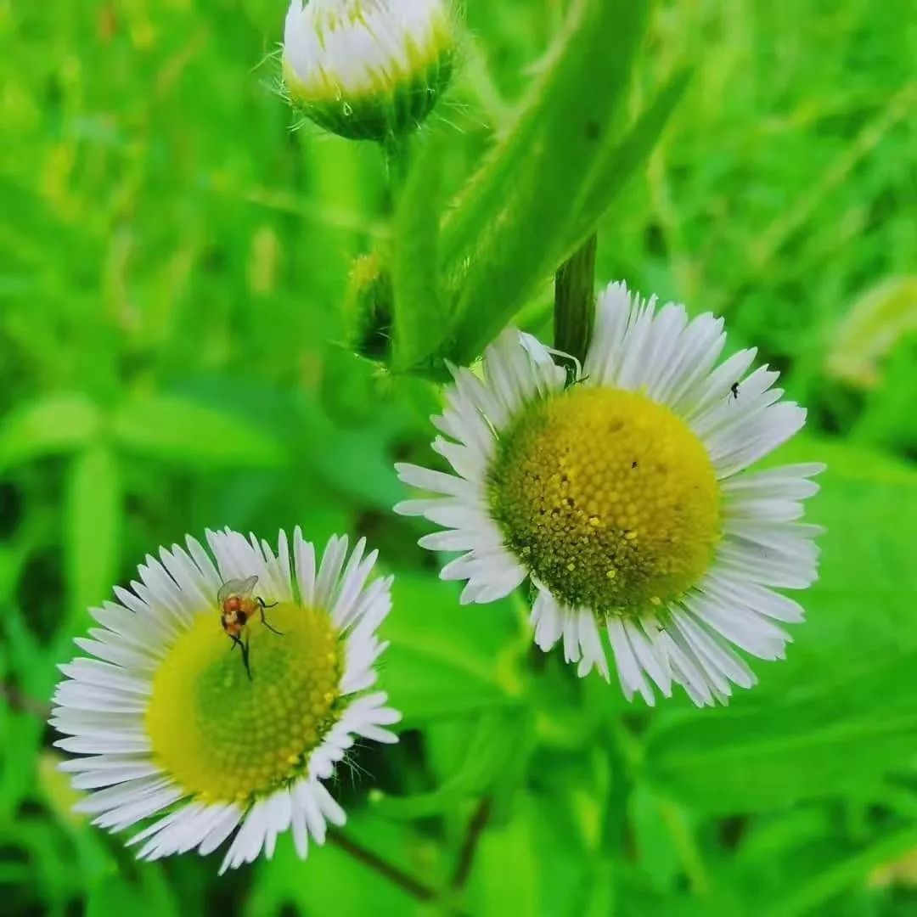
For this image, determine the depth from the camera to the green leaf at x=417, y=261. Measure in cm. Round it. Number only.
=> 6
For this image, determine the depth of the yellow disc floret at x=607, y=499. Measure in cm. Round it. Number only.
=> 7
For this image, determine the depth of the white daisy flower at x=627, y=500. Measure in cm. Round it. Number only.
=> 7
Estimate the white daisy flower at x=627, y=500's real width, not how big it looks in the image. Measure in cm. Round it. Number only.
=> 2
